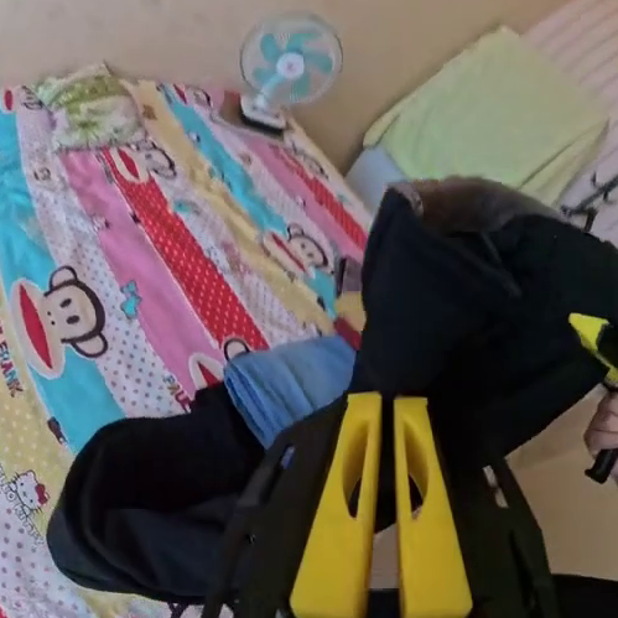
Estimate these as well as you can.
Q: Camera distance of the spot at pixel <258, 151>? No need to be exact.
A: Around 1137 mm
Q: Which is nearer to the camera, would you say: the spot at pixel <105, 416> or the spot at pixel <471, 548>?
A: The spot at pixel <471, 548>
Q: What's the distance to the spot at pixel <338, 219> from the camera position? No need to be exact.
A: Around 1111 mm
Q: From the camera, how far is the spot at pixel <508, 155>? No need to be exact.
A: Around 1605 mm
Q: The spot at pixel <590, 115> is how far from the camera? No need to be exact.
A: Around 1323 mm
